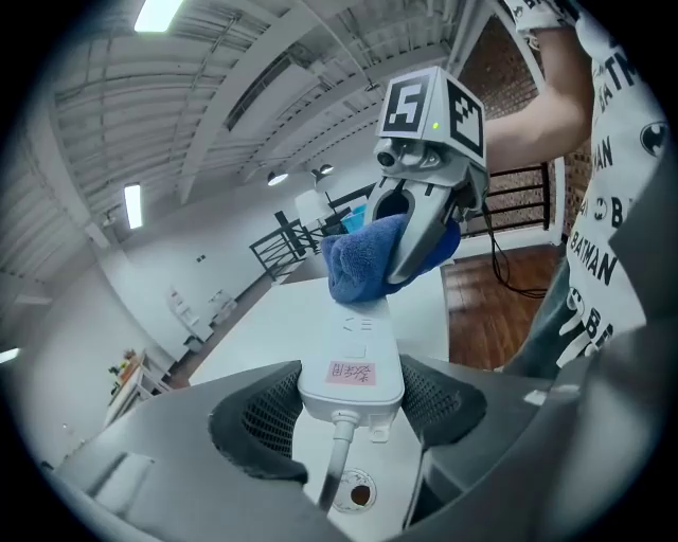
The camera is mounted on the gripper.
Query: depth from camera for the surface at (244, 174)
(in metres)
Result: About 3.493 m
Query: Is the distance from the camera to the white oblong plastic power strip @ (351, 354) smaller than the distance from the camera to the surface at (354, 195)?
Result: Yes
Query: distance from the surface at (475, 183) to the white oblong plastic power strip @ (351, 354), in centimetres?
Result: About 16.6 cm
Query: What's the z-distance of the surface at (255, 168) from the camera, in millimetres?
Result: About 3336 mm
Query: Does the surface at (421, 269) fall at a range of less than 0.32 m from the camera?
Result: Yes
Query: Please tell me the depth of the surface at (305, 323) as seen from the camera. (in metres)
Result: About 0.446 m
